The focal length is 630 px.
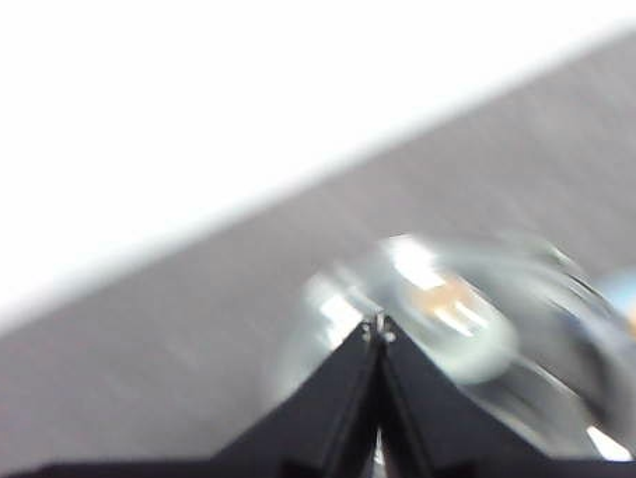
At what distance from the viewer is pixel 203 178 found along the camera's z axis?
2.798ft

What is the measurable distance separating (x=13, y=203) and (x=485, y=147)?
1.933 feet

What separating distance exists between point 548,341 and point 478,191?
0.340 m

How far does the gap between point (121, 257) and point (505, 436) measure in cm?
81.1

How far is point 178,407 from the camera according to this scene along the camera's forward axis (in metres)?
0.627

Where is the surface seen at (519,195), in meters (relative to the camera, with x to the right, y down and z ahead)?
(0.248, -0.053, 0.766)

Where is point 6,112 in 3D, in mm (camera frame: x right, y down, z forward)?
(-328, -135, 705)

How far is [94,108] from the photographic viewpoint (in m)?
0.746

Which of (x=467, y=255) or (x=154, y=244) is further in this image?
(x=154, y=244)

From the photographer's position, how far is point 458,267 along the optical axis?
496 mm

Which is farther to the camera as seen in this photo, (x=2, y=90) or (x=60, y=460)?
(x=2, y=90)

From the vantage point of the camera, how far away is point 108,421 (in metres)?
0.634

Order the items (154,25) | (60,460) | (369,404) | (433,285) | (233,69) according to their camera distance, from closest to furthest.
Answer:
(369,404) → (433,285) → (60,460) → (154,25) → (233,69)

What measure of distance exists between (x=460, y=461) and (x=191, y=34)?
2.473ft

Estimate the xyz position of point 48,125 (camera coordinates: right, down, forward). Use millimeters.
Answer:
(-296, -126, 732)

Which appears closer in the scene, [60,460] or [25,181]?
[60,460]

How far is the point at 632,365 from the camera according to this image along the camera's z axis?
1.298ft

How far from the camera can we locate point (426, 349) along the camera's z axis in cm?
39.2

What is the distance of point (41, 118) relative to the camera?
0.724 meters

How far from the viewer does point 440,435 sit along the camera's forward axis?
0.084 meters

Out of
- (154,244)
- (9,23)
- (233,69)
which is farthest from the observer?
(154,244)

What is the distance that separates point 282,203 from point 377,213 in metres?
0.141

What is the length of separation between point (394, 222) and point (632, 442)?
45.0cm
